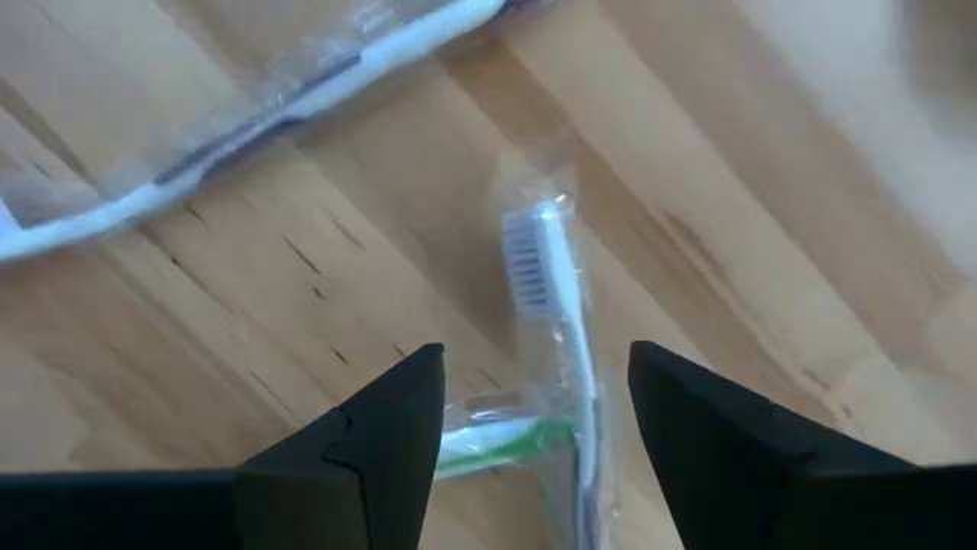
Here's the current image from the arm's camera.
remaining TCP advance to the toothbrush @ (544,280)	3.2 centimetres
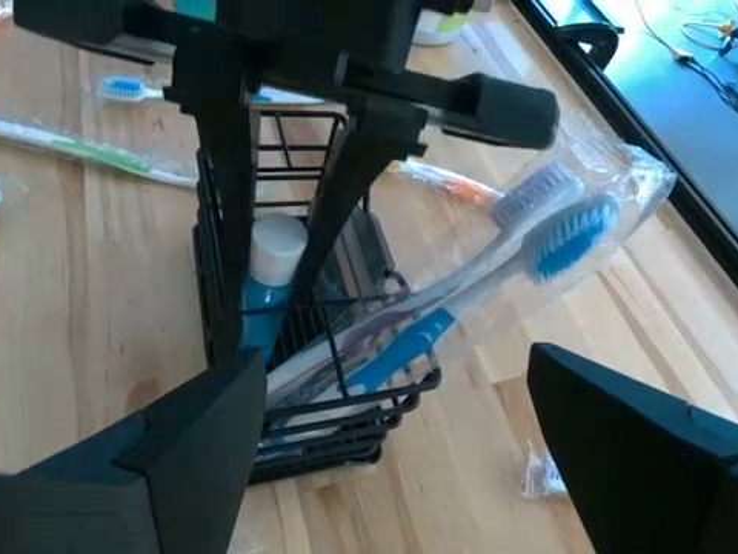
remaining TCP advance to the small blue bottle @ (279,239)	8.9 centimetres
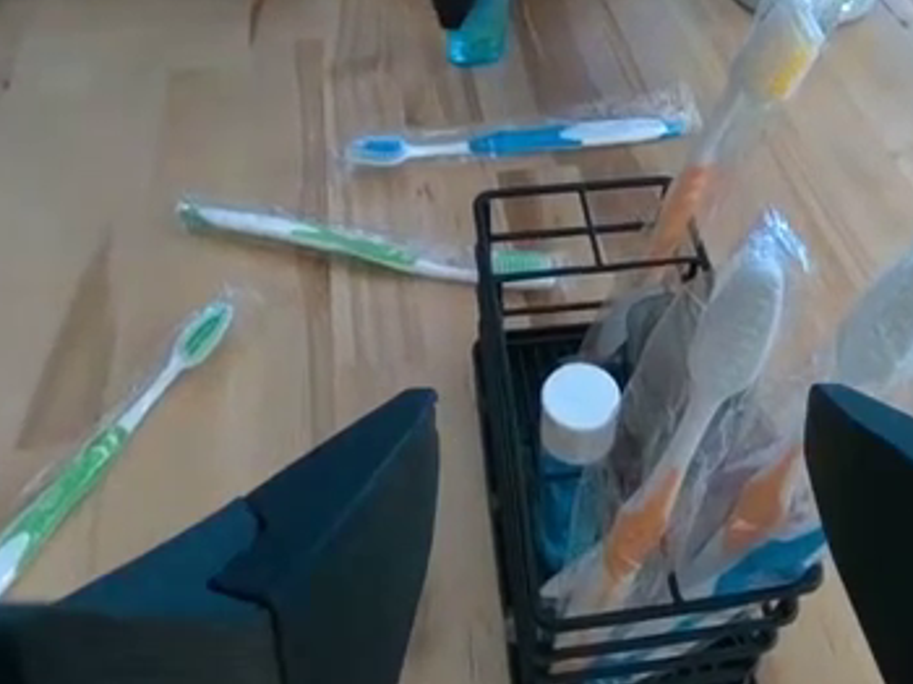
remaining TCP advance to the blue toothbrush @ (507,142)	35.9 centimetres
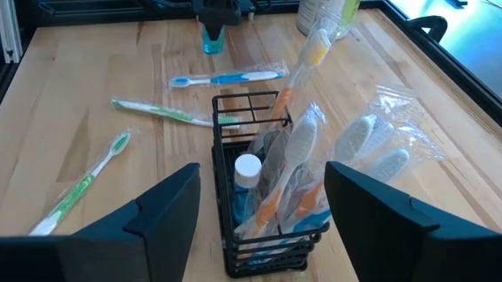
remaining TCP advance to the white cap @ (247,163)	12.0 centimetres
